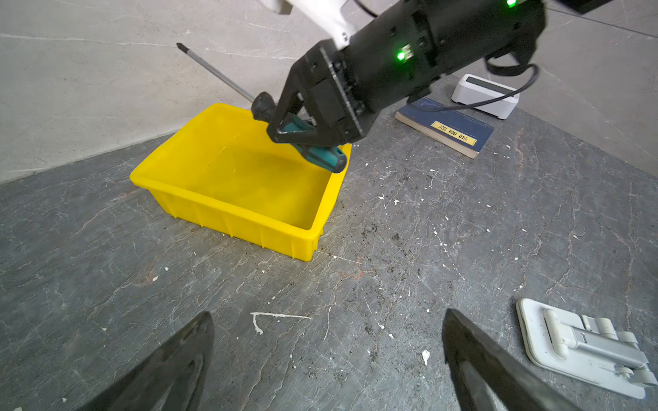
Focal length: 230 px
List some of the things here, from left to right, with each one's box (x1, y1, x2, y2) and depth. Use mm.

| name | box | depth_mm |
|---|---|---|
| yellow plastic bin | [130, 104, 347, 261] | 394 |
| blue book | [395, 98, 494, 158] | 492 |
| white plastic box | [451, 74, 519, 119] | 552 |

